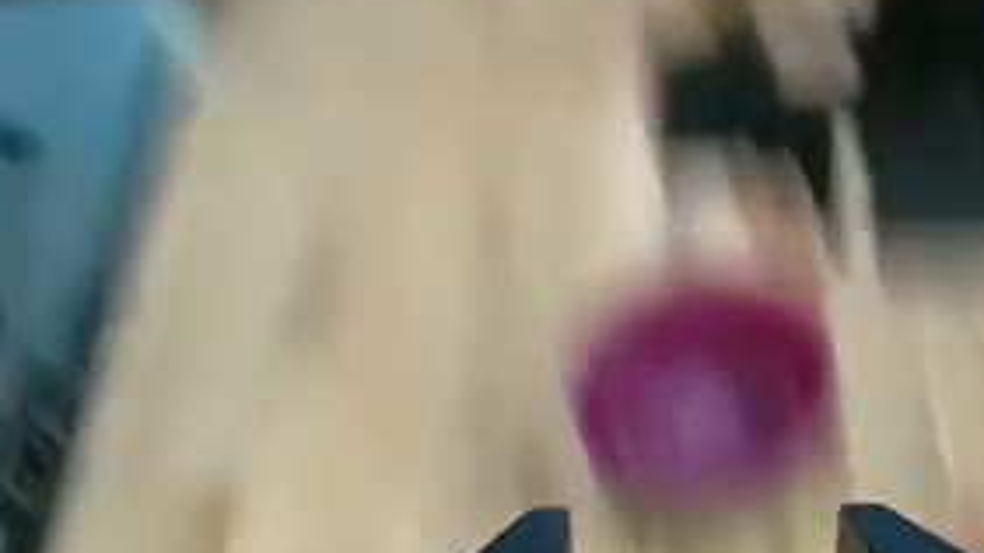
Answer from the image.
- viewer distance to the red bowl (cm): 55
- the red bowl aperture needed (cm): 12
